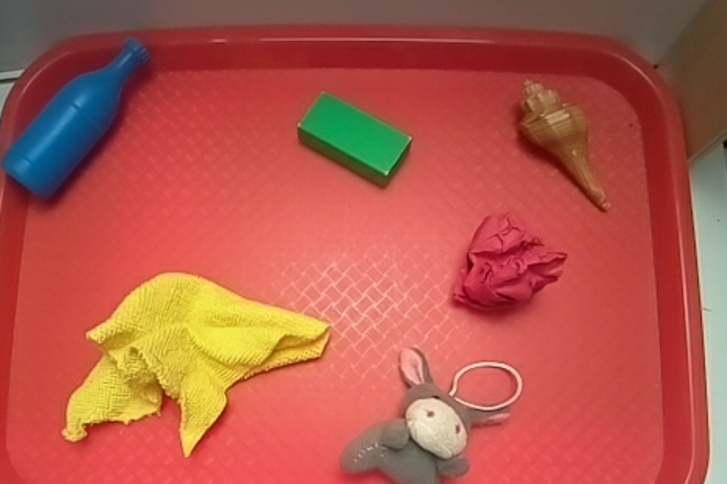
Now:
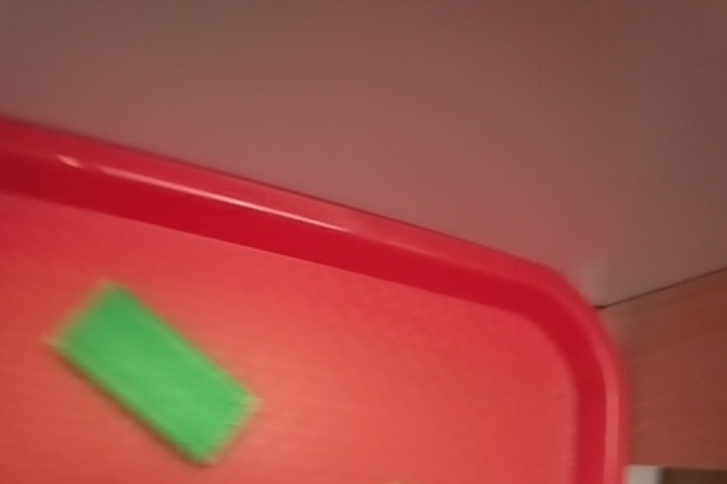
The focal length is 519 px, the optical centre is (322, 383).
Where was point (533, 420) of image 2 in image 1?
[611, 146]
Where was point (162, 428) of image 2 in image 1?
[361, 165]
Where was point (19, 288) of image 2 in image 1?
[273, 113]
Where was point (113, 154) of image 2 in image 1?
[310, 30]
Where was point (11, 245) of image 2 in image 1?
[265, 92]
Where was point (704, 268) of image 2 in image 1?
[705, 6]
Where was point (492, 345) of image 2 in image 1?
[570, 100]
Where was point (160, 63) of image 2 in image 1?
out of view
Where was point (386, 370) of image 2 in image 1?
[494, 125]
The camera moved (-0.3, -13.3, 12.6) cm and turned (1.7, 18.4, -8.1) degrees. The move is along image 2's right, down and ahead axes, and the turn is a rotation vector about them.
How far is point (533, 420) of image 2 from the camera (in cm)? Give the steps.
Same point in image 1: (611, 146)
Lens distortion: too large to triangulate
Estimated depth ≈ 22.8 cm
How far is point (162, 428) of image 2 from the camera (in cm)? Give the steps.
Same point in image 1: (361, 165)
Lens distortion: small
Corrected for the turn = (361, 165) rotated by (-1.7, -18.4, 8.1) degrees = (223, 175)
Shift in y = 175 - 428 = -253 px
Pixels from centre = 175 - 383 = -208 px
Depth = (focal length · move down - pixels from centre · move ahead) / shift = (519 · (-13.3) - (-208) · 12.6) / (-253) = (-6902.7 - (-2620.8)) / (-253) = -4281.9 / (-253) = 16.9 cm
